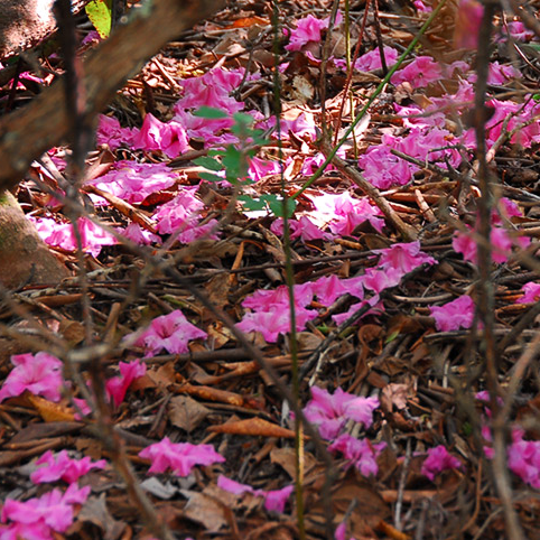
| lens-to-brown leaf @ column 253, row 428 distance | 799 millimetres |
